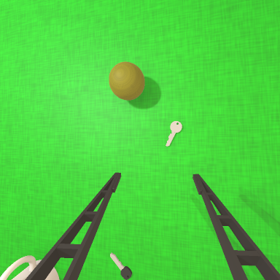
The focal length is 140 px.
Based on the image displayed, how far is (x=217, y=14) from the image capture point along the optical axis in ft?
0.76

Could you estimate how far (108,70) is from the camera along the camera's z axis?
288mm

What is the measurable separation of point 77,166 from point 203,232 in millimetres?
268

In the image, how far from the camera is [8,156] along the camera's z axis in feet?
1.16

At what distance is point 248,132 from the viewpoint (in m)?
0.21

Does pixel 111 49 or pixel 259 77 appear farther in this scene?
pixel 111 49

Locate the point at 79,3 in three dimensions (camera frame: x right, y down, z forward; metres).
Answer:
(-0.130, -0.302, 0.315)

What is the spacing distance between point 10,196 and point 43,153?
0.13 m

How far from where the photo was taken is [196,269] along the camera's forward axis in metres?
0.22

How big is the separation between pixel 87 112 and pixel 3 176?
26.1 centimetres

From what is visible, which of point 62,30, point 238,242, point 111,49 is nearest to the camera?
point 238,242

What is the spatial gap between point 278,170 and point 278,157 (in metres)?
0.02

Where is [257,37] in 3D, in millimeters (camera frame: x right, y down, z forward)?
(199, -173, 211)

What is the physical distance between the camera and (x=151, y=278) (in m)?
0.24

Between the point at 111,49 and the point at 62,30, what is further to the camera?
the point at 62,30

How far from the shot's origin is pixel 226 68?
0.731 ft

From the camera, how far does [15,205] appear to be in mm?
340
